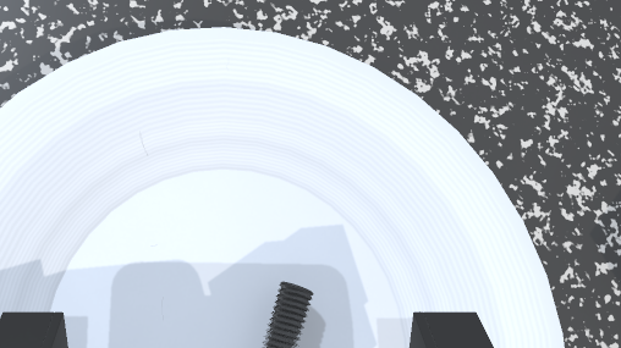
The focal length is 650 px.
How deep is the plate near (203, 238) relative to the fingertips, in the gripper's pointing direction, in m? approx. 0.032 metres
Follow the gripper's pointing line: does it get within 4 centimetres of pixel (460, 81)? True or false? false
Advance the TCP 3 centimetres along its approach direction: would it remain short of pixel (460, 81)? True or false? true
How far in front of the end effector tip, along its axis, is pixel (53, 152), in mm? approx. 33 millimetres
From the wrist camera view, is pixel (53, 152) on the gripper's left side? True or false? true
